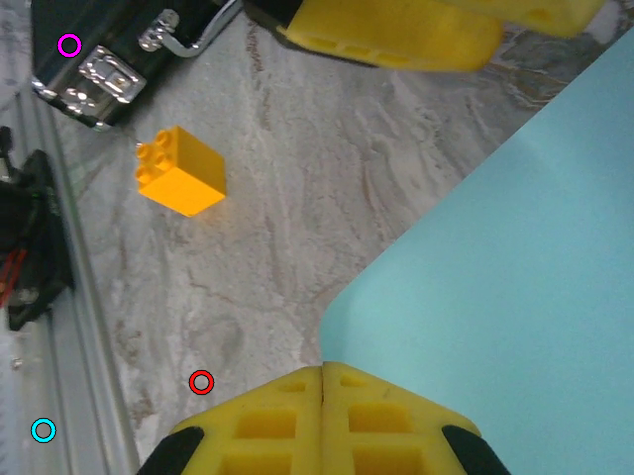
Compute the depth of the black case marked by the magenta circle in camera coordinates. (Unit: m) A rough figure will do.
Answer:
0.28 m
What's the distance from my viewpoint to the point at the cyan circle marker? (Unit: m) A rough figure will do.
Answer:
0.25 m
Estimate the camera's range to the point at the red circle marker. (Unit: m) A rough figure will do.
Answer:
0.20 m
